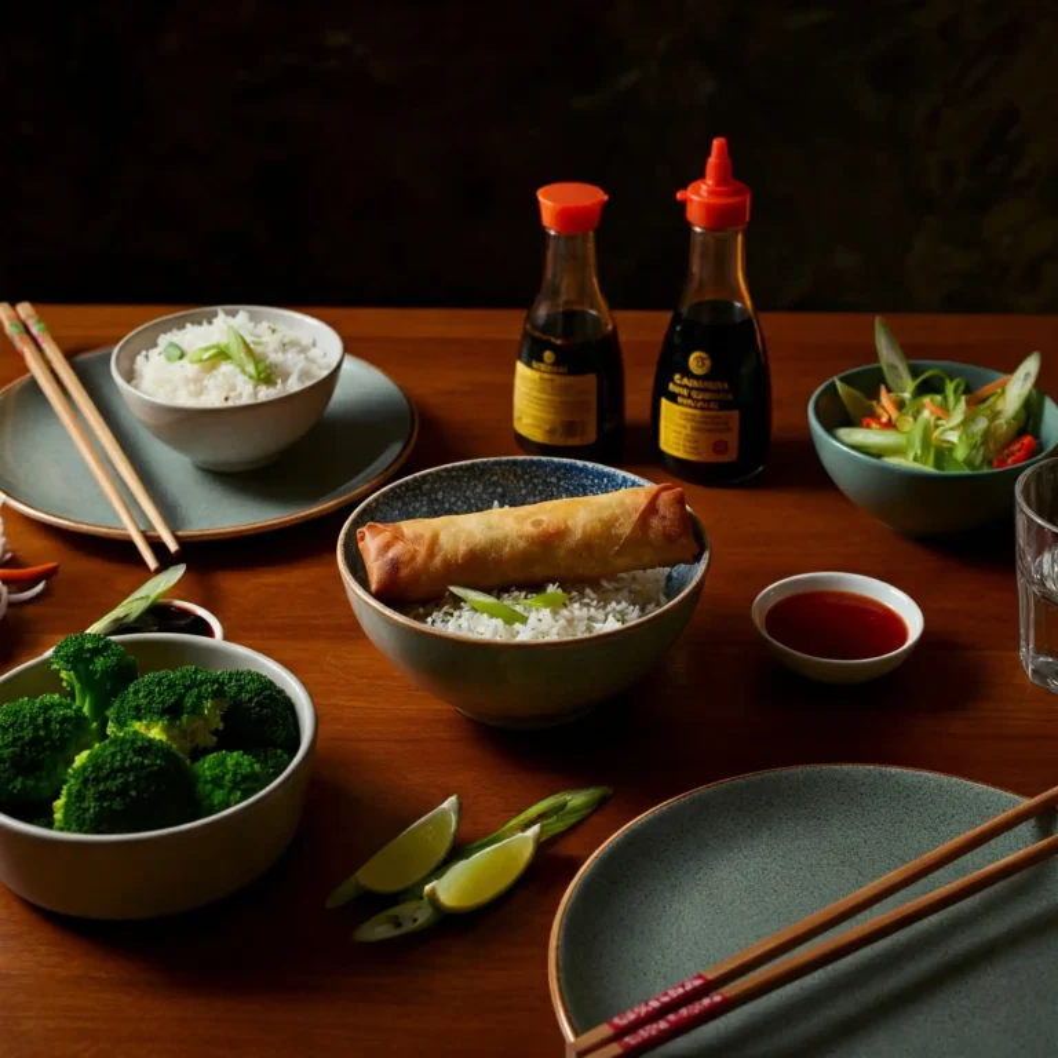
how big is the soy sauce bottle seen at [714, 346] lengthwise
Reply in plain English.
Maybe 16.9cm.
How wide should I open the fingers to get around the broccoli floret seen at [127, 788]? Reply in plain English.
Something like 5.0cm.
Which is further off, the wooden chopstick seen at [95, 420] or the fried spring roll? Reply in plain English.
the wooden chopstick
